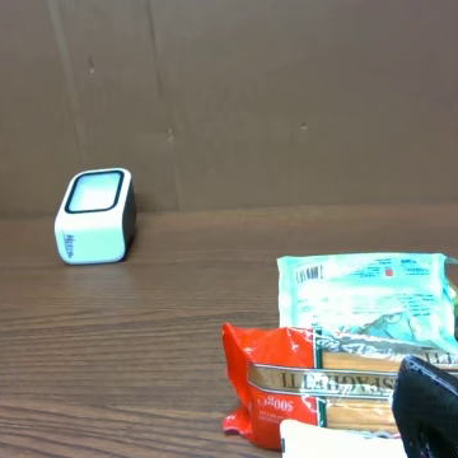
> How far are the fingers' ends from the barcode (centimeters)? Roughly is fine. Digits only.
25
